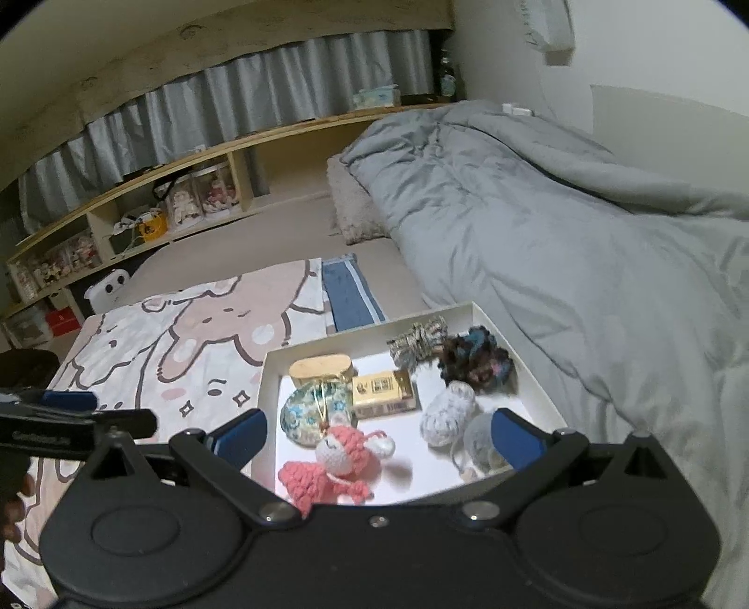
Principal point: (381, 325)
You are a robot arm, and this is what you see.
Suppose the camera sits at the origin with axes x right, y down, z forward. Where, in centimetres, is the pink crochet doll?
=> -4.8, 13.4, 32.7
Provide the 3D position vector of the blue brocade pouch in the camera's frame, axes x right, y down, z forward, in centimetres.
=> -8.2, 10.3, 40.3
